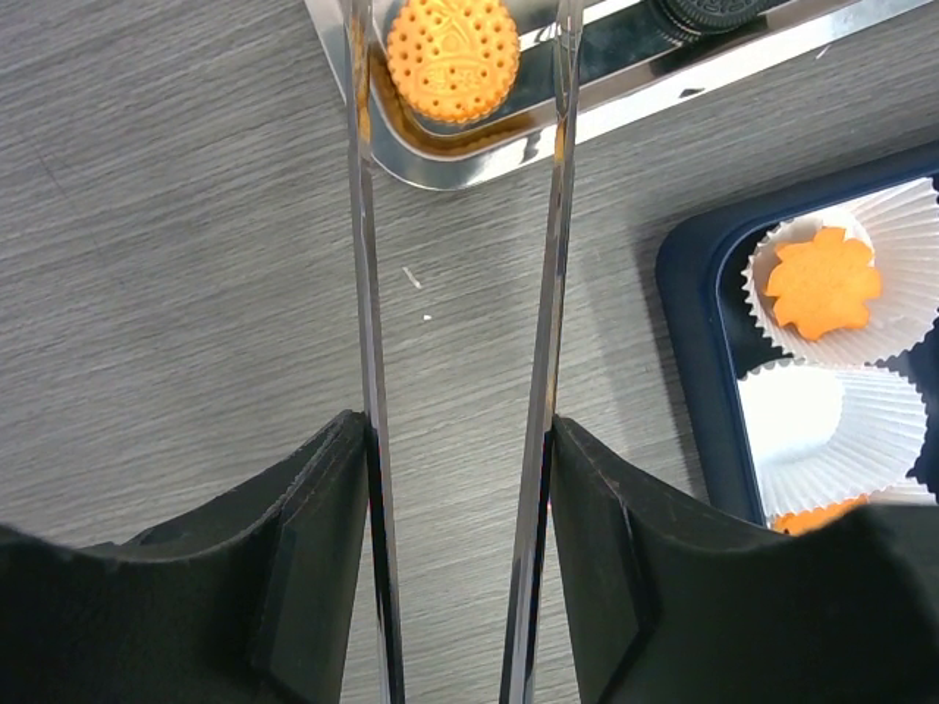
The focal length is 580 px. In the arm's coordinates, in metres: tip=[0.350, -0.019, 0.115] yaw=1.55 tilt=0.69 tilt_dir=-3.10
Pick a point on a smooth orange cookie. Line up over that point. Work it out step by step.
Smooth orange cookie: at (823, 279)
Where the gripper would land: (470, 354)
Gap right in the image ≈ 0.136 m
Gap up in the image ≈ 0.034 m
Image right, in the arm's axes = (cos(yaw), sin(yaw)) = (cos(1.55), sin(1.55)) = (0.021, 1.000)
Image up, in the arm's axes = (-sin(yaw), cos(yaw)) = (-1.000, 0.021)
Move = gap right * image right + gap up * image up = 0.136 * (0.021, 1.000) + 0.034 * (-1.000, 0.021) = (-0.031, 0.137) m
New position = tip + move = (0.350, -0.019) + (-0.031, 0.137) = (0.319, 0.118) m
Length of the move = sqrt((-0.031)^2 + 0.137^2) = 0.140 m
Lined up already (within 0.02 m)? 0.140 >= 0.02, so no
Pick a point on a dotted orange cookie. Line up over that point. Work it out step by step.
Dotted orange cookie: at (451, 47)
Where the gripper would land: (470, 354)
Gap right in the image ≈ -0.007 m
Gap up in the image ≈ 0.117 m
Image right, in the arm's axes = (cos(yaw), sin(yaw)) = (cos(1.55), sin(1.55)) = (0.021, 1.000)
Image up, in the arm's axes = (-sin(yaw), cos(yaw)) = (-1.000, 0.021)
Move = gap right * image right + gap up * image up = -0.007 * (0.021, 1.000) + 0.117 * (-1.000, 0.021) = (-0.117, -0.005) m
New position = tip + move = (0.350, -0.019) + (-0.117, -0.005) = (0.233, -0.024) m
Length of the move = sqrt((-0.117)^2 + (-0.005)^2) = 0.117 m
Lined up already (within 0.02 m)? 0.117 >= 0.02, so no
